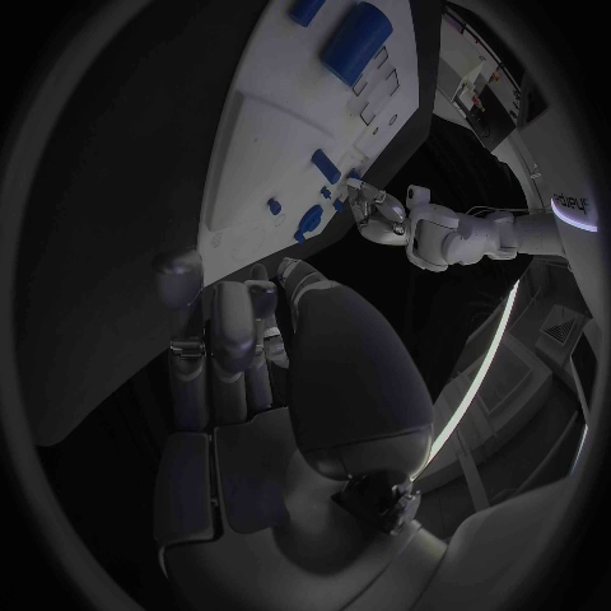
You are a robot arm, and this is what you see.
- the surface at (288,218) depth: 28cm
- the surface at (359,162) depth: 28cm
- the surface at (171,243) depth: 14cm
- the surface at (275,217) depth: 25cm
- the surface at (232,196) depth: 14cm
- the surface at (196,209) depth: 14cm
